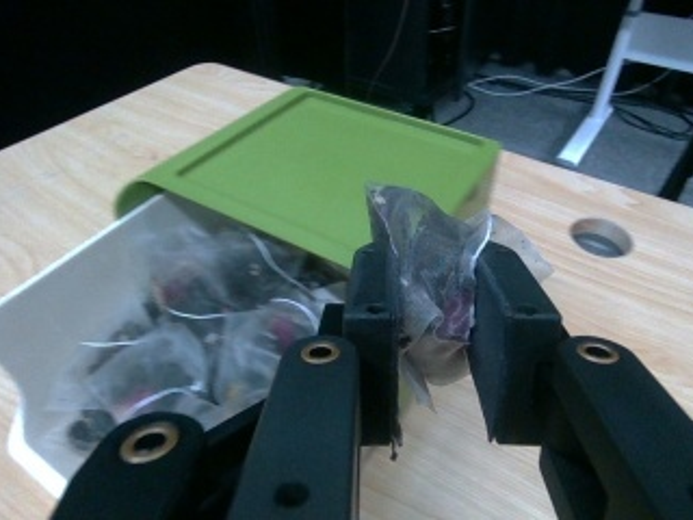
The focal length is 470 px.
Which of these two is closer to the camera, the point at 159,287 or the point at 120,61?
the point at 159,287

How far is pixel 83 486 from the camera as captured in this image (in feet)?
0.171

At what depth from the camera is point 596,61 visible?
180.2 centimetres

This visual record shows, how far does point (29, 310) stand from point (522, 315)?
0.681 ft

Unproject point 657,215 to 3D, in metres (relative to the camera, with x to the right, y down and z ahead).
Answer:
(0.272, -0.039, 0.390)

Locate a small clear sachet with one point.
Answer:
[429,269]

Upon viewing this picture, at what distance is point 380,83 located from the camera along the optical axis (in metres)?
1.528

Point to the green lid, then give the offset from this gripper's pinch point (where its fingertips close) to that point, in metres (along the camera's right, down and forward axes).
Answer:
(328, 163), offset (-0.027, -0.055, 0.130)

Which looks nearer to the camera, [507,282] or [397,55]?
[507,282]

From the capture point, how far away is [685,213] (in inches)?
15.38

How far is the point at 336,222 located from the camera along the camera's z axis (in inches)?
8.05

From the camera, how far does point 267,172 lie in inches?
9.31

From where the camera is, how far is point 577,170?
4.725 ft

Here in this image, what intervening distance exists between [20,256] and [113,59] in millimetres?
905

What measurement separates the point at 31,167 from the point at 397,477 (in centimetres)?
45.6

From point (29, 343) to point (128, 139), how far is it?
36.1 centimetres

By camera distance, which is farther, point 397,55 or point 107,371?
point 397,55

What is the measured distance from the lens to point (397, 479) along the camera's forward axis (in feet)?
0.808

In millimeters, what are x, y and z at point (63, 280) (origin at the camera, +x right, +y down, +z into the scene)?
(-121, 9, 213)

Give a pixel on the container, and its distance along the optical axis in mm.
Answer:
(29, 315), 206 mm
